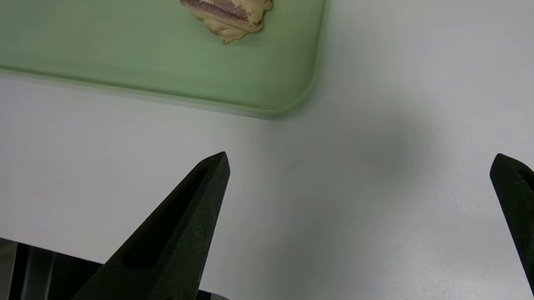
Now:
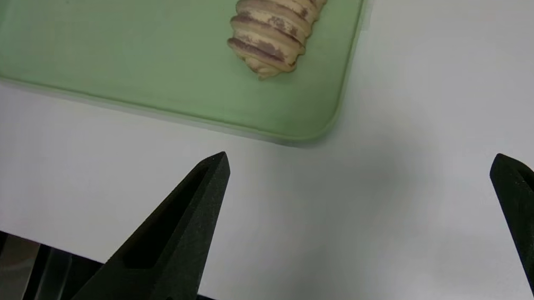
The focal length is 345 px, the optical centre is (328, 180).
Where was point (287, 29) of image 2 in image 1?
out of view
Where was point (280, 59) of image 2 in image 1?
[243, 18]
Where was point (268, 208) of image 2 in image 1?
[246, 190]
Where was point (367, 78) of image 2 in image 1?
[346, 33]
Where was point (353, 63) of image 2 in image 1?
[329, 16]
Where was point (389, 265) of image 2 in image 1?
[383, 244]
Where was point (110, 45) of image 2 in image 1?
[48, 14]
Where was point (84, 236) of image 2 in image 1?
[52, 232]
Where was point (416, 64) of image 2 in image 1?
[403, 12]
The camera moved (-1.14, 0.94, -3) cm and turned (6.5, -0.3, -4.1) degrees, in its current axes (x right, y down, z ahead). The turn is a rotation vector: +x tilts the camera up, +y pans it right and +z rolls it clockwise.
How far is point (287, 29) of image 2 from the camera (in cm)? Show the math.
Same point in image 1: out of view, so can't triangulate
Depth ≈ 26.7 cm
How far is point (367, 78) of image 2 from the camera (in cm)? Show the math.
Same point in image 1: (346, 33)
Lens distortion: small
Corrected for the turn = (346, 33) rotated by (-6.5, 0.3, 4.1) degrees = (356, 79)
Shift in x = 356 − 367 = -11 px
Pixels from centre = 356 − 328 = 28 px
Depth = (focal length × move right − pixels from centre × move ahead) ÷ shift = (345 × (-1.14) − 28 × (-3)) ÷ (-11) = (-393.3 − (-84)) ÷ (-11) = -309.3 ÷ (-11) = 28.1 cm
